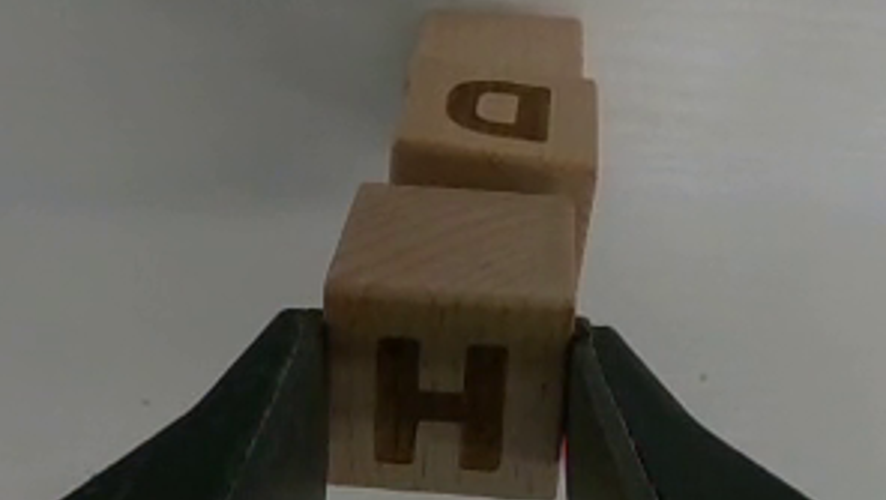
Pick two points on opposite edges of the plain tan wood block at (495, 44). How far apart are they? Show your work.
Physical size ~ 2.9 cm
Edge pixels: (417, 44), (582, 44)
Size in the image = 582 - 417 = 165 px
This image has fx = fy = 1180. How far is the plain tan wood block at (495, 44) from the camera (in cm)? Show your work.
Distance from the camera = focal length * physical size / size in the image = 1180 * 2.9 / 165 = 20.7 cm
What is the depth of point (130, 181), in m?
0.245
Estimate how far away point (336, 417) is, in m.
0.104
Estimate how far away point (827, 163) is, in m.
0.230
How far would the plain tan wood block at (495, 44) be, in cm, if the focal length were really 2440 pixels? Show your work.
Distance from the camera = focal length * physical size / size in the image = 2440 * 2.9 / 165 = 42.9 cm
